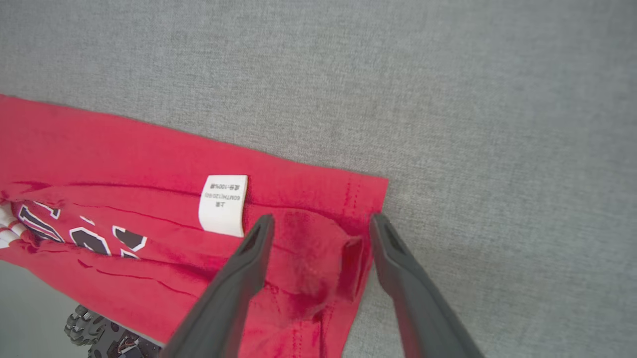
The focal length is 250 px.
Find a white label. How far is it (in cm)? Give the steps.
Position in the image: (223, 204)
Edge pixels: (220, 232), (224, 175)
Size in pixels = sqrt((224 - 220)^2 + (232 - 175)^2) = 57 px
Real size ≈ 3.0 cm
Distance = focal length * real size / size in pixels = 250 * 3.0 / 57 = 13.2 cm
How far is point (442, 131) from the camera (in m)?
0.104
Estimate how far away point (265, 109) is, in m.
0.123
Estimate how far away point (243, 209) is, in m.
0.125
